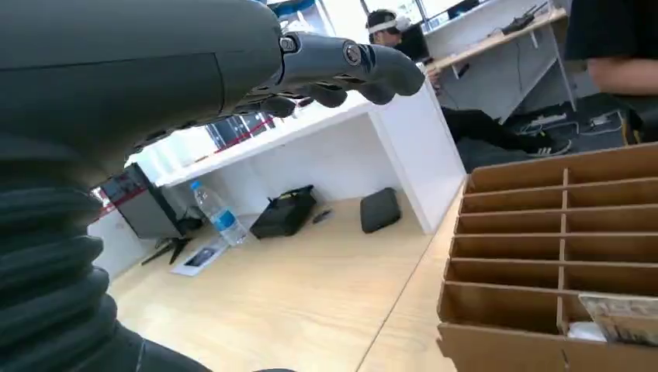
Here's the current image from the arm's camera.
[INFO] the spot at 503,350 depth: 27 centimeters.
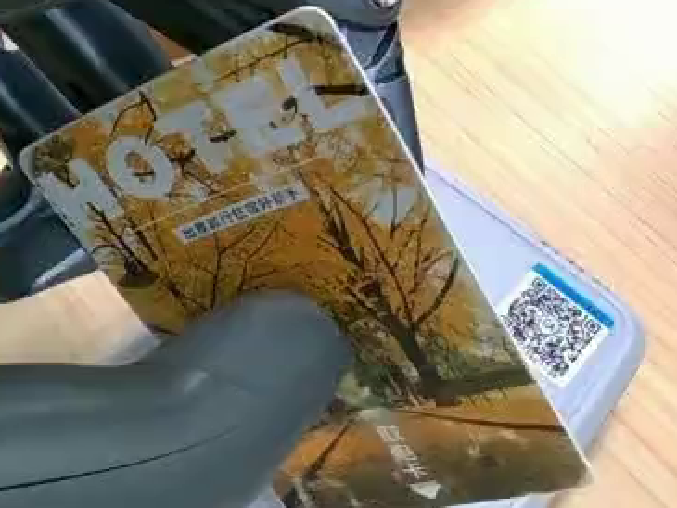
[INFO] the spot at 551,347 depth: 25 centimeters.
